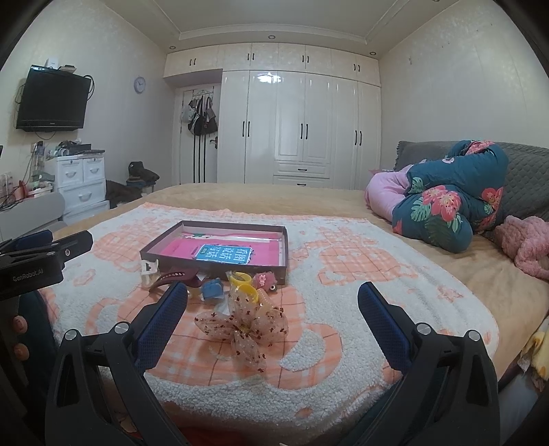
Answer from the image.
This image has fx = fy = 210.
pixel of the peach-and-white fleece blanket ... (343, 274)
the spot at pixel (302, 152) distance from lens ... 2.79 m
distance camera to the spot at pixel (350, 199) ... 1.41 m
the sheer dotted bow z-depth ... 0.23 m
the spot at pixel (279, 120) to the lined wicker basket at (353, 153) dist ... no lined wicker basket in view
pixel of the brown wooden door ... not in this picture
